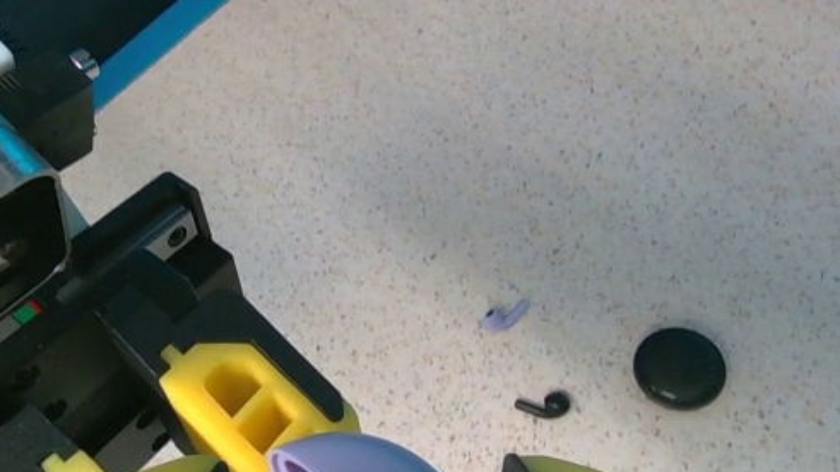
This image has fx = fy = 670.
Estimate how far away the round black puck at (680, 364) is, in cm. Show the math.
Physical size ≈ 4.8 cm
Edge pixels: (680, 327), (680, 409)
Size in the image = 409 − 327 = 82 px
Depth = focal length × physical size / size in the image = 670 × 4.8 / 82 = 39.2 cm
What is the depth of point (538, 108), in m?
0.525
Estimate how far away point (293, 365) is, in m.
0.144
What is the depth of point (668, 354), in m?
0.386
